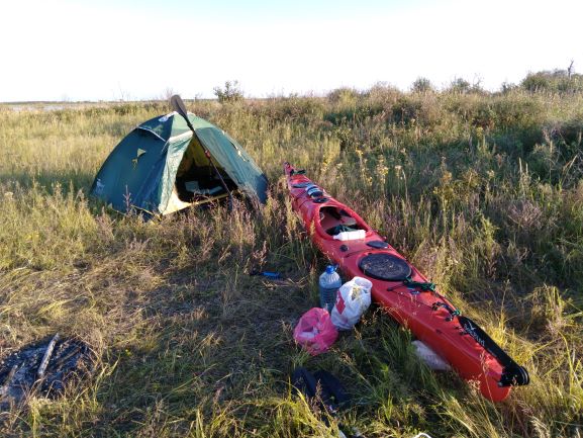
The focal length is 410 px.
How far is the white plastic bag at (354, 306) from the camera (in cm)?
292.4
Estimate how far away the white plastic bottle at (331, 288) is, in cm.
319.5
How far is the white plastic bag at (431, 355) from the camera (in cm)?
252.7
